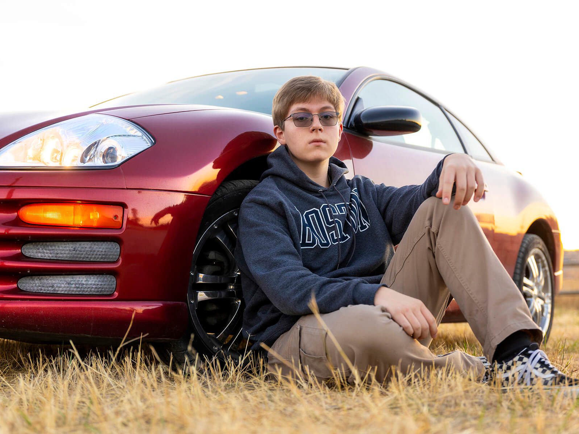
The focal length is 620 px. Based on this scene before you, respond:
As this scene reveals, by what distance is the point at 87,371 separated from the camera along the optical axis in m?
1.87

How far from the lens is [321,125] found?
2303 mm

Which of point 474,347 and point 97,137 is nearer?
point 97,137

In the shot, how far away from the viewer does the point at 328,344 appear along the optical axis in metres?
1.88

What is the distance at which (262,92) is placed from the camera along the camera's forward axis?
2915mm

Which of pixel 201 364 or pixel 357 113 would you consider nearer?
pixel 201 364

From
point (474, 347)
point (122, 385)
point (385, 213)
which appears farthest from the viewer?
point (474, 347)

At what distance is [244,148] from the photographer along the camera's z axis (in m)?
2.24

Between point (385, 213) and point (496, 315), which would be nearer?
point (496, 315)

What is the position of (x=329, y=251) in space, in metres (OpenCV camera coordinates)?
(0.14, 0.13, 2.21)

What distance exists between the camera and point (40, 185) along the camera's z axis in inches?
74.8

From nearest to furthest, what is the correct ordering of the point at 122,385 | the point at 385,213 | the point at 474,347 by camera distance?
the point at 122,385 < the point at 385,213 < the point at 474,347

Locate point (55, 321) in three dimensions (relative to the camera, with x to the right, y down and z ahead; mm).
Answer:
(-719, 321, 1911)

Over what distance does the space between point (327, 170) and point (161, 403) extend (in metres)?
1.22

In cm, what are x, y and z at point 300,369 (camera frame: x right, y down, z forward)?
(4, 49, 197)

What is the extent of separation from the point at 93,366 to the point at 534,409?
1.32 m

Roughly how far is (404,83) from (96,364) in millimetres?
2367

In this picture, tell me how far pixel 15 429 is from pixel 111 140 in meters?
0.96

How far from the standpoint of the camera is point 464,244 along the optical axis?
6.67 ft

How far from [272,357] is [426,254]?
0.63 metres

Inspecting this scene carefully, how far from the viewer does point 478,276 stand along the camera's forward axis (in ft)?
6.53

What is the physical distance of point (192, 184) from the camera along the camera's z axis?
6.70ft

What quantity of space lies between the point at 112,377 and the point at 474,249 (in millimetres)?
1231
